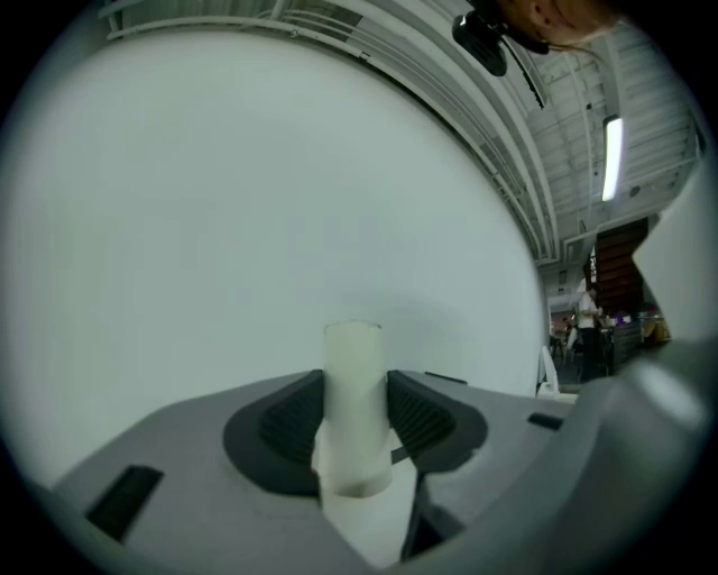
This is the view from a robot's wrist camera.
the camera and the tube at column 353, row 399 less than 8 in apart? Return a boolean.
true
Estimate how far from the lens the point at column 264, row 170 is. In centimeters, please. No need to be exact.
22
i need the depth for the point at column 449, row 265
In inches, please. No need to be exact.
17
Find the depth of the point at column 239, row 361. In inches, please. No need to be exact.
6
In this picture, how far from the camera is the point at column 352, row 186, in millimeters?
305
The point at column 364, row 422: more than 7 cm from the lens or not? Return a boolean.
true
